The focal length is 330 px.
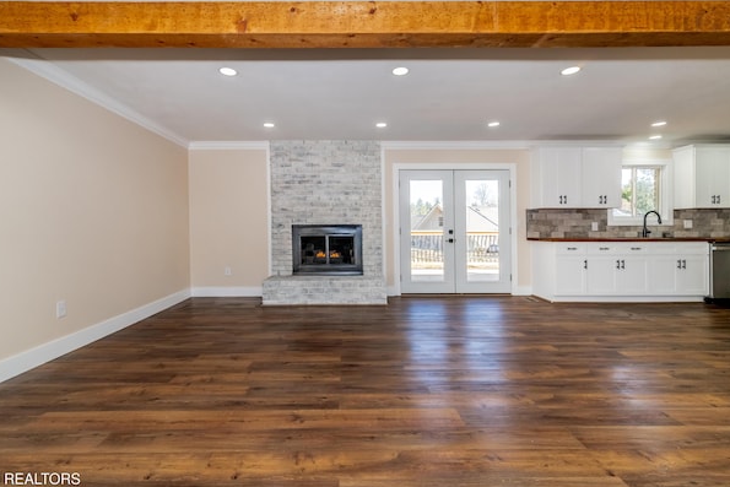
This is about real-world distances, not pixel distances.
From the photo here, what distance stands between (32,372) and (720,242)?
7.72 meters

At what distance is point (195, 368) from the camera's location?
8.24ft

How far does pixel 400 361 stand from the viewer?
265cm

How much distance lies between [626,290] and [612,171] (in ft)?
5.81

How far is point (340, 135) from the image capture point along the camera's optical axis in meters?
4.76

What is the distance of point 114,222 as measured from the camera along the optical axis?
11.3 feet

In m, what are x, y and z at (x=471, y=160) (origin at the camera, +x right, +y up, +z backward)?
(1.68, 1.32, -5.19)

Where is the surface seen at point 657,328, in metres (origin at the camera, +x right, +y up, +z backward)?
(3.09, -0.89, -3.52)

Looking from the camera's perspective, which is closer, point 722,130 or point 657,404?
point 657,404

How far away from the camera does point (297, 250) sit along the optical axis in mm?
5248

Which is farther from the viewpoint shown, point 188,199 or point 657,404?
point 188,199

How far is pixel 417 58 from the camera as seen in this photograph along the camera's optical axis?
2500mm

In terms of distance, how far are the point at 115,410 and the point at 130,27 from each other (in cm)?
225

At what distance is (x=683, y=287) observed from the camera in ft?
15.2

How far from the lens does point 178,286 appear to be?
475 centimetres

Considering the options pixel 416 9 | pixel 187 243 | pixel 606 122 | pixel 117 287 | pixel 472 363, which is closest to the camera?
pixel 416 9

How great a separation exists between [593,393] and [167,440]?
2.51 m

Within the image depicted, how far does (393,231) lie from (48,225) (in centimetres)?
399

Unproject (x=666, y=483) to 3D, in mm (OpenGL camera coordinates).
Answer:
(1259, -1003, -1391)

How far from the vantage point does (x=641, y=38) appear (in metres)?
2.00

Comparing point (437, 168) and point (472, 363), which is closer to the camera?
point (472, 363)

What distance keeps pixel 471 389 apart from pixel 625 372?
124cm

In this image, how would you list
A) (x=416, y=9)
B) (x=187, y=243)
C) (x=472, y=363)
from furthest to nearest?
(x=187, y=243)
(x=472, y=363)
(x=416, y=9)
